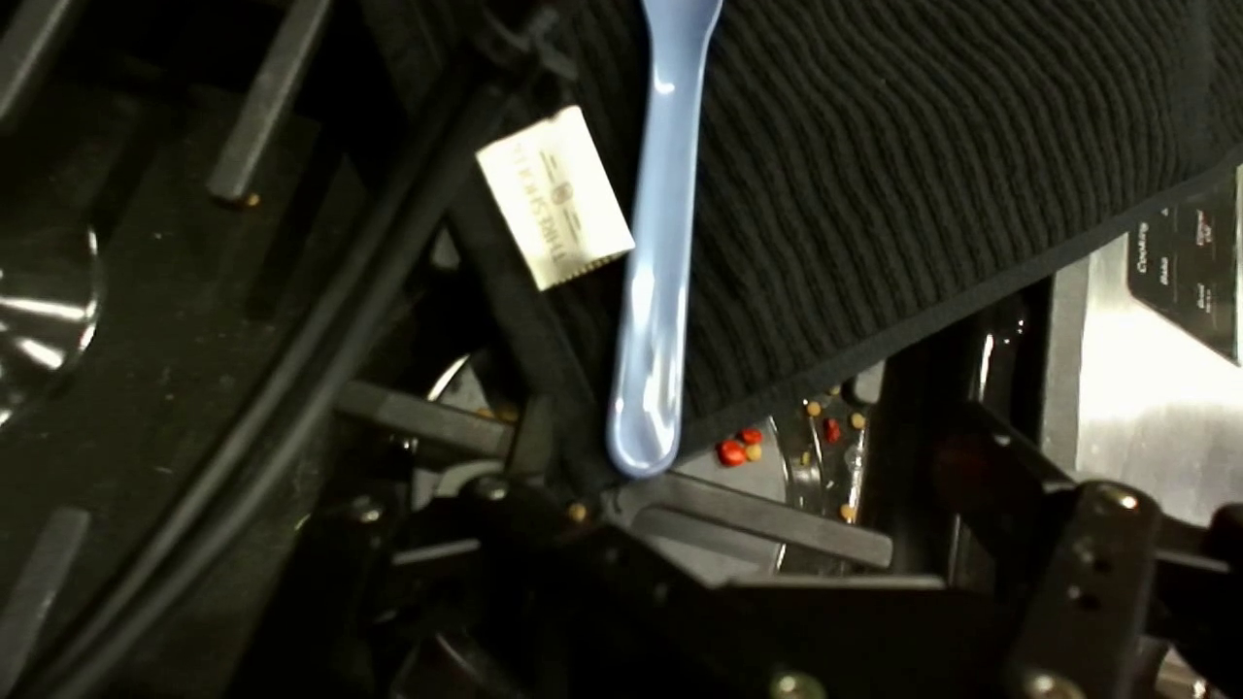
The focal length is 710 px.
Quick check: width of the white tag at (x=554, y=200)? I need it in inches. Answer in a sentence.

The breadth of the white tag at (x=554, y=200) is about 1.1 inches.

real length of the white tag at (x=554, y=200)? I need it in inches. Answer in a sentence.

The longest side of the white tag at (x=554, y=200) is approximately 1.6 inches.

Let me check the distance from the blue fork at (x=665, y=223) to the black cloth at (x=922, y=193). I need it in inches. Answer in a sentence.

In the real scene, the blue fork at (x=665, y=223) and the black cloth at (x=922, y=193) are separated by 3.1 inches, point to point.

